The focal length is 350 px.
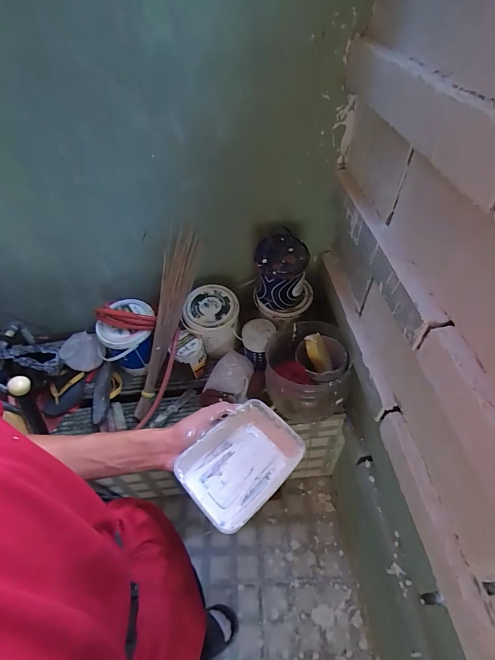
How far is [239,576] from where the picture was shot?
1.233 m

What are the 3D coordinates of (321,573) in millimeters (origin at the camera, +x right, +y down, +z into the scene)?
(260, 861, 1226)

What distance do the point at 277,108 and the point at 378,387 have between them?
29.41 inches

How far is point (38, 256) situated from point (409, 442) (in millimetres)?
1119

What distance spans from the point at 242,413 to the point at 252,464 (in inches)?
3.07

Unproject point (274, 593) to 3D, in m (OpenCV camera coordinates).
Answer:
(0.092, 0.914, 1.202)

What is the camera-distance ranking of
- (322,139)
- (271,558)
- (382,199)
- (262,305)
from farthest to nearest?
(271,558) → (262,305) → (322,139) → (382,199)

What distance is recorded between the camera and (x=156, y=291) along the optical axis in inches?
43.34

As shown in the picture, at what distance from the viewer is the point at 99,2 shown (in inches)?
25.80

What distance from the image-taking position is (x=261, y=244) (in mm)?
979

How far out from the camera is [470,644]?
21.14 inches

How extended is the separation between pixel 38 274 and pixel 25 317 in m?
0.183

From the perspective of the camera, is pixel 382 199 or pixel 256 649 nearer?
pixel 382 199

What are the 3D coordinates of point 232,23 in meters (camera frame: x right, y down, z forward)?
(-0.033, -0.668, 0.756)

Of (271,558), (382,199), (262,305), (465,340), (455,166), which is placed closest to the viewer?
(455,166)

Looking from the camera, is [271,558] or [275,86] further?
[271,558]

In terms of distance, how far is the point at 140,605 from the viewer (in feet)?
1.258

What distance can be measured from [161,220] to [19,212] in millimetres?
412

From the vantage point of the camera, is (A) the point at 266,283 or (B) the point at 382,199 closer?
(B) the point at 382,199

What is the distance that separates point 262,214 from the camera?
1163mm

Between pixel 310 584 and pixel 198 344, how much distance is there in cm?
93.4

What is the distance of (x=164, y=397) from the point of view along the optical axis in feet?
3.670

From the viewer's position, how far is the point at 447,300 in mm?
585
